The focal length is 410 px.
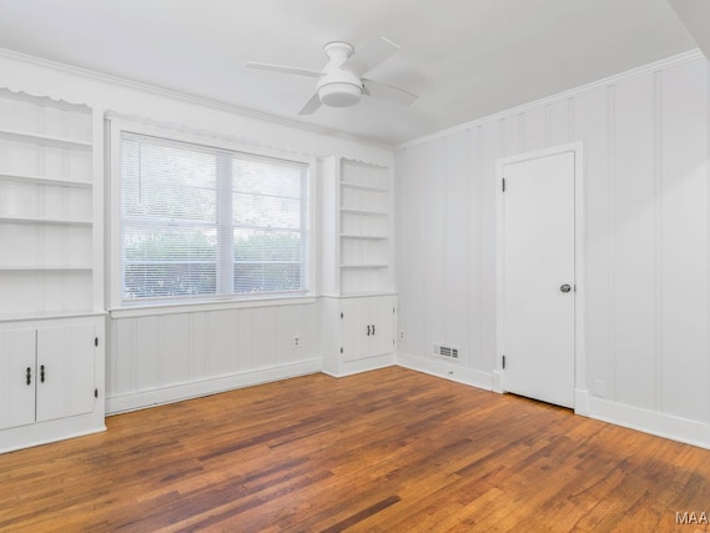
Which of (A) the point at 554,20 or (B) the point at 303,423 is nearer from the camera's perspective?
(A) the point at 554,20

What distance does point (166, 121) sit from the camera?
3.56 m

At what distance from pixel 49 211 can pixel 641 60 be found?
15.0 ft

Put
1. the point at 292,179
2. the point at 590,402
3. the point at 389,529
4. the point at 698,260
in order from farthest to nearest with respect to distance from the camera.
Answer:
the point at 292,179 > the point at 590,402 > the point at 698,260 > the point at 389,529

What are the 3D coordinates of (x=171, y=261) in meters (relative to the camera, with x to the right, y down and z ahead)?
(-1.69, -0.05, 3.76)

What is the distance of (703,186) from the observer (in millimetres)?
2786

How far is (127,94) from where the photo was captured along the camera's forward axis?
11.0ft

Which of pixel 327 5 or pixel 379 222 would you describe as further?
pixel 379 222

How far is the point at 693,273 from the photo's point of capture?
2831 mm

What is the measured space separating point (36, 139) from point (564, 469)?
4.30m

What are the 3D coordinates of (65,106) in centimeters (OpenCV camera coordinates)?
(-227, -125, 321)

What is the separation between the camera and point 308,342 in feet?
15.2

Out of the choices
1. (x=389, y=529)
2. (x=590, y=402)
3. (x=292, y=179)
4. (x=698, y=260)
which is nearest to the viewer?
(x=389, y=529)

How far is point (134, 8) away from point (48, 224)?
177 centimetres

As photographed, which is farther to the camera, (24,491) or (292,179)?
(292,179)

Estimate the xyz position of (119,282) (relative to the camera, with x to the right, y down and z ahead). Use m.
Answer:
(-1.99, 0.14, 3.45)

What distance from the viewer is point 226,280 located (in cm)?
409

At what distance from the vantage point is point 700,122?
279cm

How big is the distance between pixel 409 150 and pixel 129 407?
399cm

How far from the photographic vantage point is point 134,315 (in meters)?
3.48

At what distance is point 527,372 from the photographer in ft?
12.4

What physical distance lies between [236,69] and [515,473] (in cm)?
340

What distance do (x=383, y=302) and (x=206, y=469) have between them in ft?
9.52
